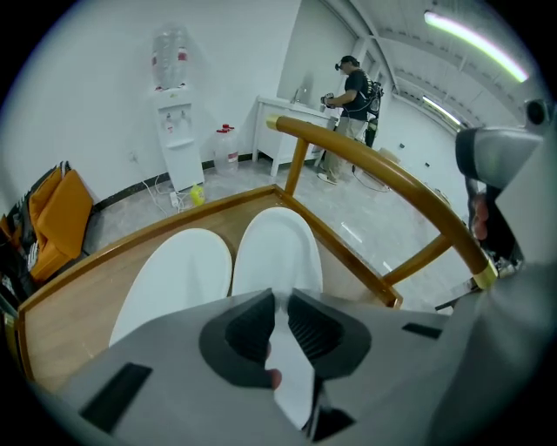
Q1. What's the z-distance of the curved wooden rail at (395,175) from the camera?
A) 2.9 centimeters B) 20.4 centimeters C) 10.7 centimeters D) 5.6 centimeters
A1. C

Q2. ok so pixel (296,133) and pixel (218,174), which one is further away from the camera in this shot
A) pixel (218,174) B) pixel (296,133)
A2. A

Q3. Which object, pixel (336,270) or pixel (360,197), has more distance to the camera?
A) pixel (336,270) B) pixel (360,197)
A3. B

